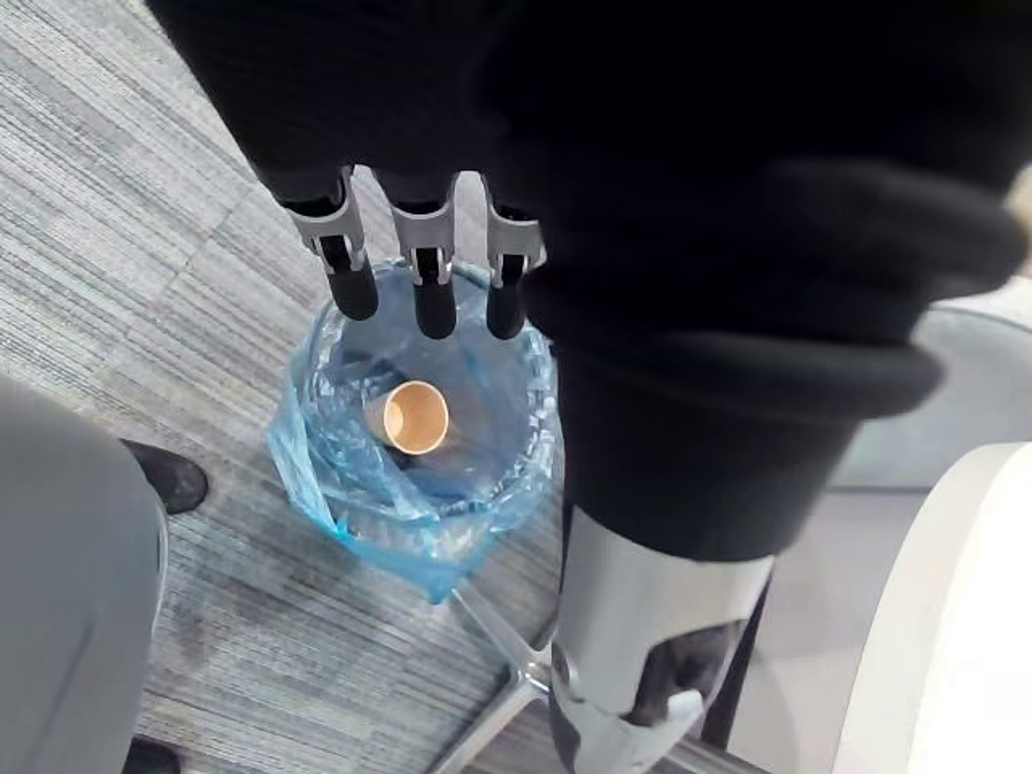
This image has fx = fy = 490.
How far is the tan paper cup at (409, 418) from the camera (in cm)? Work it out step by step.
Physical size ≈ 8.0 cm
Edges: (394, 390), (428, 452)
Apparent size = sqrt((428 - 394)^2 + (452 - 390)^2) = 71 px
Depth = focal length * physical size / apparent size = 490 * 8.0 / 71 = 55.2 cm
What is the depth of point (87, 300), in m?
0.484
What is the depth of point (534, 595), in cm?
72.6
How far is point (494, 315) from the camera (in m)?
0.165
